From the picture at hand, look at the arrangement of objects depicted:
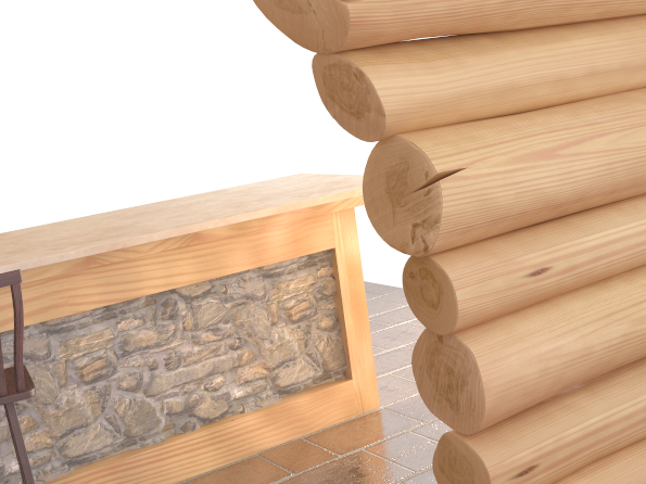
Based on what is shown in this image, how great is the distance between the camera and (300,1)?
10.6 ft

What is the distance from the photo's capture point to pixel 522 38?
3792mm

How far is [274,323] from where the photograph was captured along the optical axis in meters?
5.12

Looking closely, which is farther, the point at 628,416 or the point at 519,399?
the point at 628,416

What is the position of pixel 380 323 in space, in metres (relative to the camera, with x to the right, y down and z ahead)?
(0.42, 0.60, 7.19)

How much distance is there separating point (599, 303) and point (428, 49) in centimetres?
127

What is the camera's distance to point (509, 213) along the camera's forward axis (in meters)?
3.60

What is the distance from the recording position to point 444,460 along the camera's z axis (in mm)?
3835

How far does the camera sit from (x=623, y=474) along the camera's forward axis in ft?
13.1

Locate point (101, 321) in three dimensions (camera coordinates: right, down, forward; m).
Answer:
(-1.05, 0.38, 4.58)

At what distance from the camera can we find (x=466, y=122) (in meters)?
3.69

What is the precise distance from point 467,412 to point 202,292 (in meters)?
1.69

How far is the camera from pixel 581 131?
12.4 feet

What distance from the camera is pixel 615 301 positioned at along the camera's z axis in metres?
3.98

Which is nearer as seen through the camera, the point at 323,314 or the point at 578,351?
the point at 578,351

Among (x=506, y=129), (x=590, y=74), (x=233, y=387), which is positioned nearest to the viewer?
(x=506, y=129)

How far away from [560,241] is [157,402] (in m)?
2.16

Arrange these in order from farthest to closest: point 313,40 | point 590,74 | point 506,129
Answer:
point 590,74
point 506,129
point 313,40

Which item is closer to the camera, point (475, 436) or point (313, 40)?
point (313, 40)

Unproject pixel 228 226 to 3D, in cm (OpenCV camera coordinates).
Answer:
(-47, -8, 479)

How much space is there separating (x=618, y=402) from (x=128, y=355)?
2.24 metres

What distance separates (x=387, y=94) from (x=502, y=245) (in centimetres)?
77

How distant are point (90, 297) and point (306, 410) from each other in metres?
1.38
